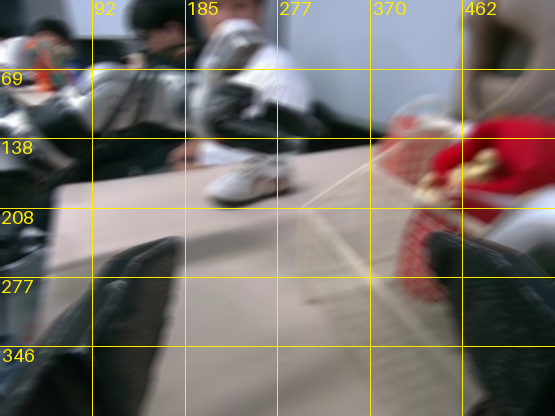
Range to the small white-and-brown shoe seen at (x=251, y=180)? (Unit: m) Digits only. 0.557
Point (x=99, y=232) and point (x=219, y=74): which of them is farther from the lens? point (x=99, y=232)
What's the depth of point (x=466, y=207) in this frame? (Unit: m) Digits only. 0.217
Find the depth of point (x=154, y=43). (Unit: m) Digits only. 0.980
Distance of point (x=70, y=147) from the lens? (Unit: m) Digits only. 0.317
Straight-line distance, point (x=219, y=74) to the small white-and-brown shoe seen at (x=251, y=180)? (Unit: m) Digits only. 0.241
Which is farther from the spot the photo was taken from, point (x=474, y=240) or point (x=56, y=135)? point (x=56, y=135)
